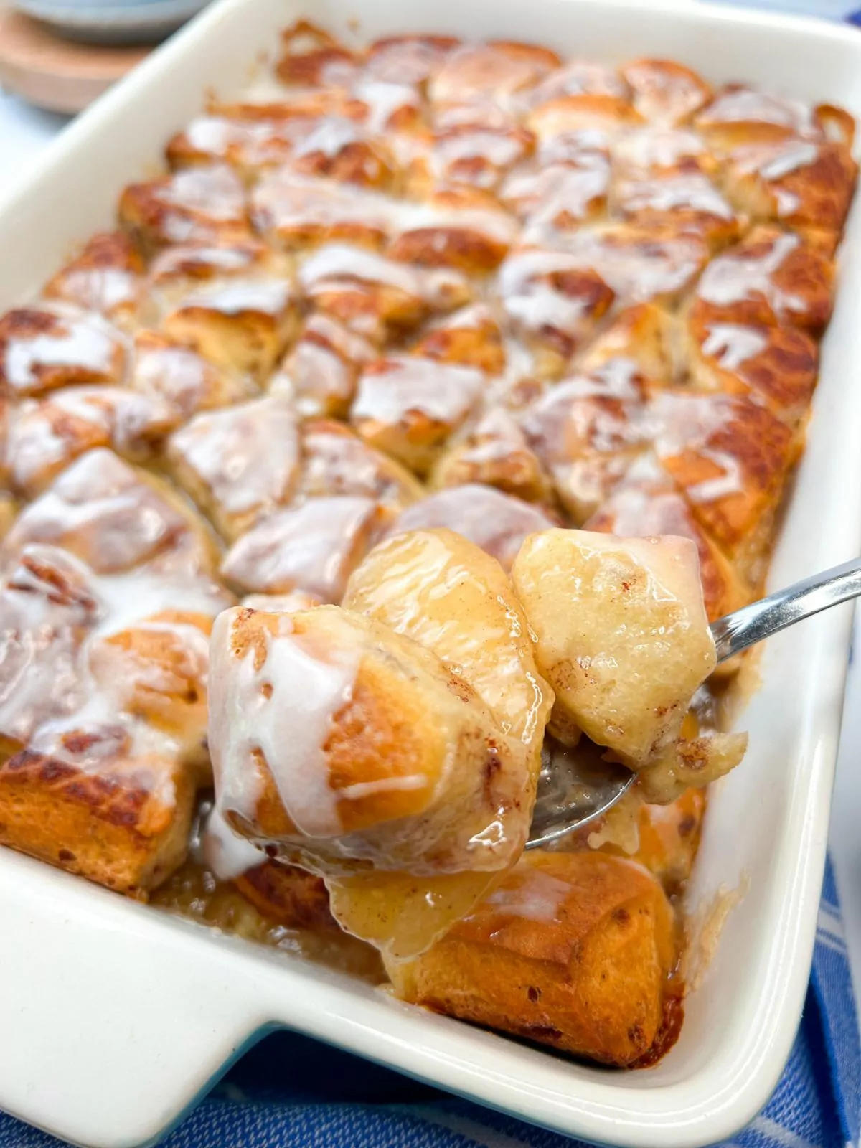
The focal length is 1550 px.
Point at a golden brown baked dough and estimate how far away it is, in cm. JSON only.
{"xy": [558, 958], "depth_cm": 20.7}
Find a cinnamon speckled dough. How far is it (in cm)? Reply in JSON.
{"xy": [361, 765], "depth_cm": 17.9}
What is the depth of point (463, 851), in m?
0.188
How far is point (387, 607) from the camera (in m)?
0.209
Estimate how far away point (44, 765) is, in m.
0.230
